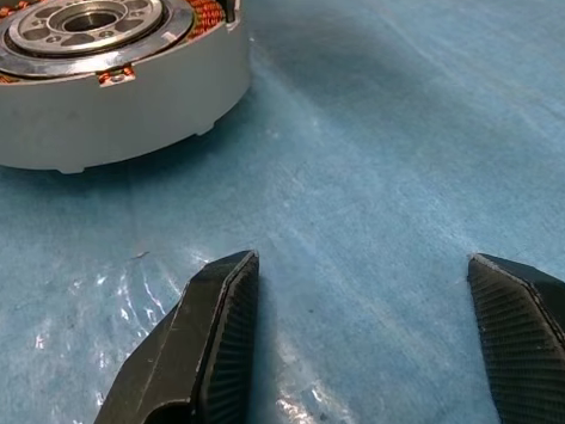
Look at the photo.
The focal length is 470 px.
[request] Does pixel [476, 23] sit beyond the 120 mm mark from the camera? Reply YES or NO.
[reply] YES
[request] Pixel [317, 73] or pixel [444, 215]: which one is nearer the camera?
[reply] Should be pixel [444, 215].
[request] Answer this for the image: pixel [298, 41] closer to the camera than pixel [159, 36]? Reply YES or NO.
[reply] NO
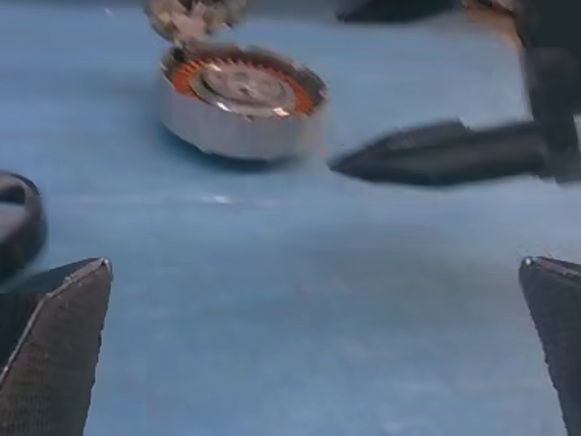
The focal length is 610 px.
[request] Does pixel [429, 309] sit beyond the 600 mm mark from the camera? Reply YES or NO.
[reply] NO
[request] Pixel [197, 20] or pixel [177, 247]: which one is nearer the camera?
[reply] Should be pixel [177, 247].
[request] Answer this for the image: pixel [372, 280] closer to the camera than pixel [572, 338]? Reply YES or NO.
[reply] NO
